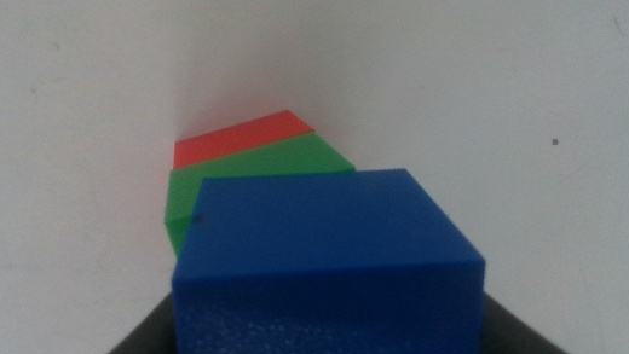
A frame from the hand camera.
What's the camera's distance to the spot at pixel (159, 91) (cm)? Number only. 21.6
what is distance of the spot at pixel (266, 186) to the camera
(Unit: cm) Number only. 14.8
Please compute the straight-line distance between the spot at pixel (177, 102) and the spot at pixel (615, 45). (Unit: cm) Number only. 19.7
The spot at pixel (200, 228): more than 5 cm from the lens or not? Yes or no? Yes.
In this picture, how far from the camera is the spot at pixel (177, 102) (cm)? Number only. 21.9
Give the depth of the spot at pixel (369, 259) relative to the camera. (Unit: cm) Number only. 9.7
